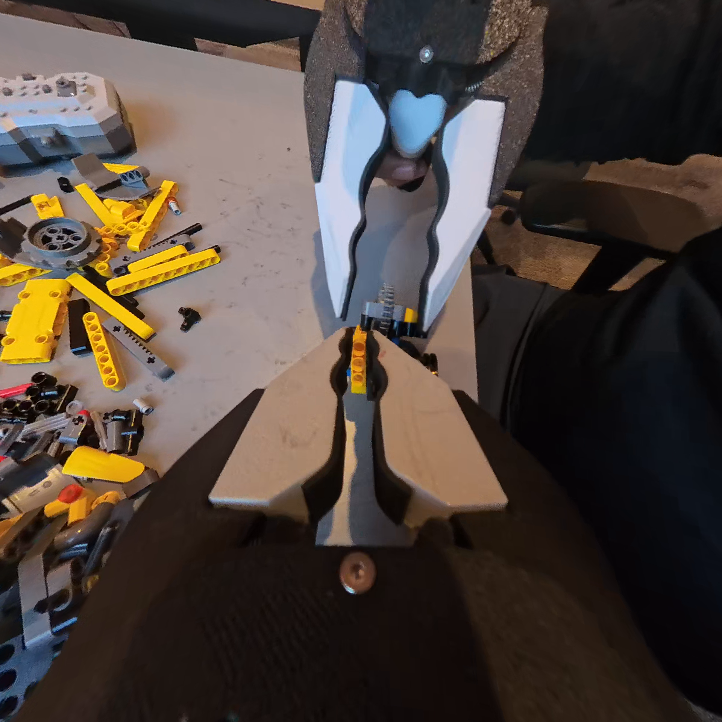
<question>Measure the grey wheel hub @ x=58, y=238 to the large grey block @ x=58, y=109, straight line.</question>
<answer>11.0 cm.</answer>
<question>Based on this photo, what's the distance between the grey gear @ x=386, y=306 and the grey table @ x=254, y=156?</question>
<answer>22.3 cm.</answer>
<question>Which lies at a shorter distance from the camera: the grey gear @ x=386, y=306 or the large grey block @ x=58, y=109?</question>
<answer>The grey gear.</answer>
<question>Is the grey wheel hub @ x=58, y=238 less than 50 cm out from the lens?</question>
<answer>Yes.</answer>
